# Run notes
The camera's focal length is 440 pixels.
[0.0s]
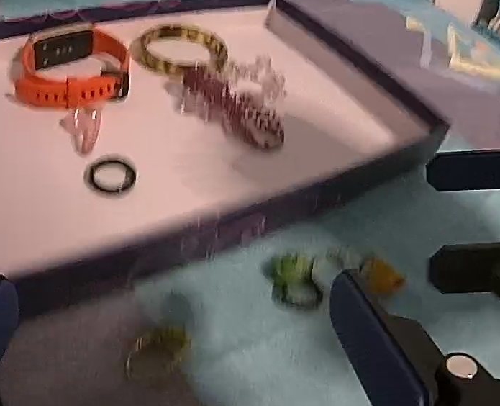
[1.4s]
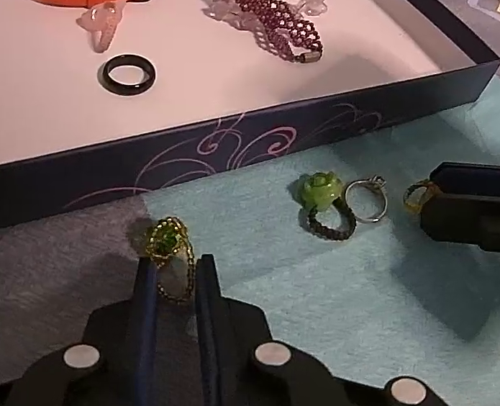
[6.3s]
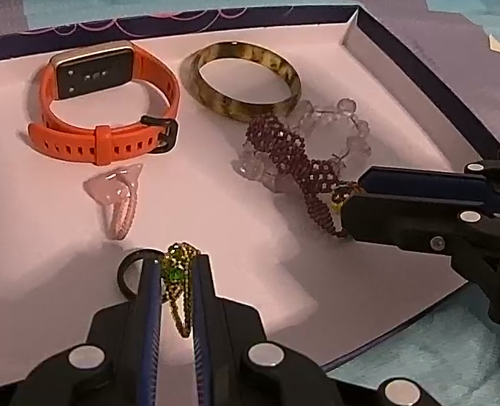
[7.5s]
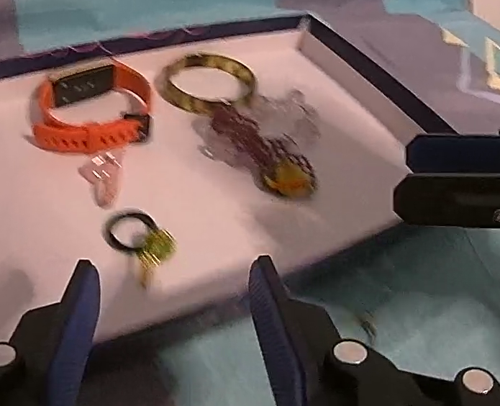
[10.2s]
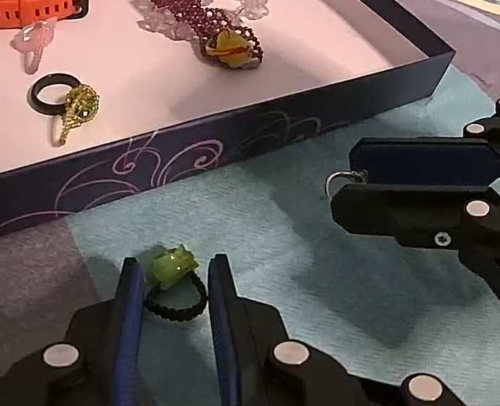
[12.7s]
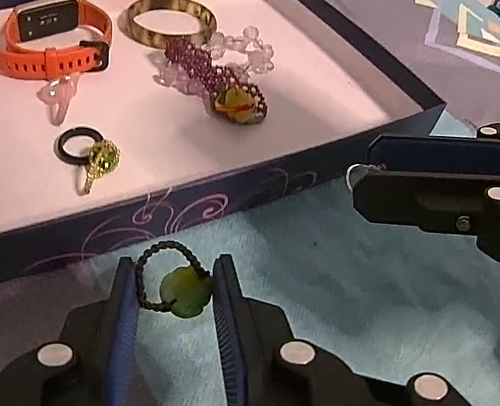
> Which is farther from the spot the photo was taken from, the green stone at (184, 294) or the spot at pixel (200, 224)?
The spot at pixel (200, 224), by depth.
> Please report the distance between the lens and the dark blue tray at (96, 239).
The camera is 15.4 cm from the dark blue tray at (96, 239).
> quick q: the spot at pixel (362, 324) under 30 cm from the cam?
Yes
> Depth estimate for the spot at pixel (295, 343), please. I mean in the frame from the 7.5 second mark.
Close to 8.9 cm.
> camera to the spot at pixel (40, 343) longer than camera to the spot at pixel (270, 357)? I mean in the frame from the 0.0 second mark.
No
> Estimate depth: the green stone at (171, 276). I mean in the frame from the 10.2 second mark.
Roughly 13.0 cm.
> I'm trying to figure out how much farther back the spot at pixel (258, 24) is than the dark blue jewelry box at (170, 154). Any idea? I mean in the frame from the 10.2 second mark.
The spot at pixel (258, 24) is 9.2 cm farther back.
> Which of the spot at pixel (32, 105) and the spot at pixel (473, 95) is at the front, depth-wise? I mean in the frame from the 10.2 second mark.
The spot at pixel (32, 105) is the nearer one.
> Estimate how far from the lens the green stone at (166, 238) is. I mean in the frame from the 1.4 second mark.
Somewhere near 13.4 cm.
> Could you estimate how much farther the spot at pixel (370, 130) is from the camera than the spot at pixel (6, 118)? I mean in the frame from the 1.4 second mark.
Roughly 4.5 cm farther from the camera.
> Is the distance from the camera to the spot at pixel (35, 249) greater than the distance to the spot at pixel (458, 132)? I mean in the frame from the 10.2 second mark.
No
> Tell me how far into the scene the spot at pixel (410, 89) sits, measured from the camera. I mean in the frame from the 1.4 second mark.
The camera is 17.8 cm from the spot at pixel (410, 89).
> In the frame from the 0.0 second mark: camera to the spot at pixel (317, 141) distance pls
It's roughly 25.7 cm from the lens.
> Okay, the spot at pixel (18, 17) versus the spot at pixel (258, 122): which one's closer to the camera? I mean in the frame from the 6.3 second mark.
The nearer one is the spot at pixel (258, 122).
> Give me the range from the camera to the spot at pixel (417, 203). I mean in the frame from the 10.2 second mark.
Close to 13.1 cm.
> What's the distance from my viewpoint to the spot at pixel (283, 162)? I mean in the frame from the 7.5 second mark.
About 22.6 cm.
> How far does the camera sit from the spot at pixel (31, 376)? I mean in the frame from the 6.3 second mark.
Looks like 7.1 cm.
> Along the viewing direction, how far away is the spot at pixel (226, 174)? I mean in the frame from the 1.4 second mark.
Maybe 16.1 cm.
